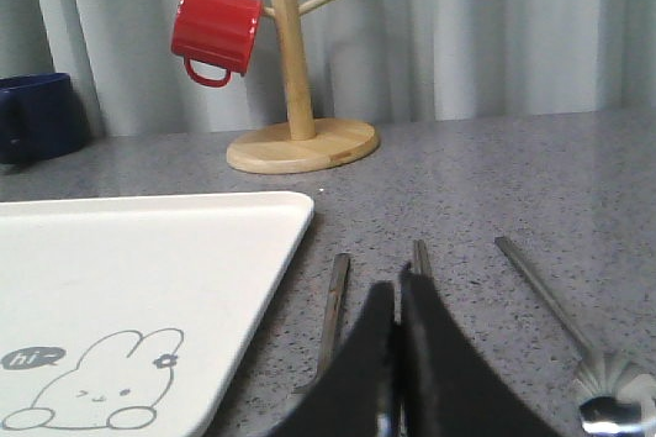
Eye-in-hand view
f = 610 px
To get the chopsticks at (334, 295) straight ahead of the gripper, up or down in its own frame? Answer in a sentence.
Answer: For pointing at the chopsticks at (334, 295), the required vertical shift in the gripper's own frame is down.
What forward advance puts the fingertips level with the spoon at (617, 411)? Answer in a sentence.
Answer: The remaining forward travel before the fingers are even with the spoon at (617, 411) is 90 millimeters.
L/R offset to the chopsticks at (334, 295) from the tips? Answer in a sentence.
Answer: I need to move sideways to line up with the chopsticks at (334, 295), and the move is 36 millimeters to the left.
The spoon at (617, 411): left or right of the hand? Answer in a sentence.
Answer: The side of the gripper that the spoon at (617, 411) is on is the right.
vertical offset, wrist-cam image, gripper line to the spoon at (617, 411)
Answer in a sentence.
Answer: From the hand camera's perspective, the spoon at (617, 411) is offset from the gripper centerline by 104 millimeters down.
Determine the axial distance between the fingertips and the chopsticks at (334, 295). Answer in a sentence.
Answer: The axial distance from the jaws to the chopsticks at (334, 295) is 193 millimeters.
